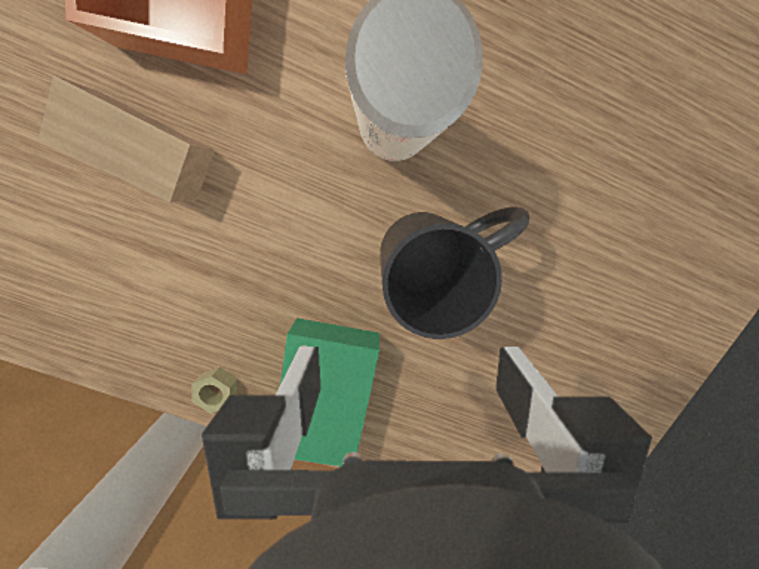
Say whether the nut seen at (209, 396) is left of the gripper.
Yes
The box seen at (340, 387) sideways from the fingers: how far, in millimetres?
45 millimetres to the left
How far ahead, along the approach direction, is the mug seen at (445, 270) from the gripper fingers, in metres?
0.151 metres
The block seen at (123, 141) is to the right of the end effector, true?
No
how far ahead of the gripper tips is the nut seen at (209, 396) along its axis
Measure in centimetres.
14.0 centimetres
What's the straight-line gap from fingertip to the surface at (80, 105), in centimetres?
26.2 centimetres
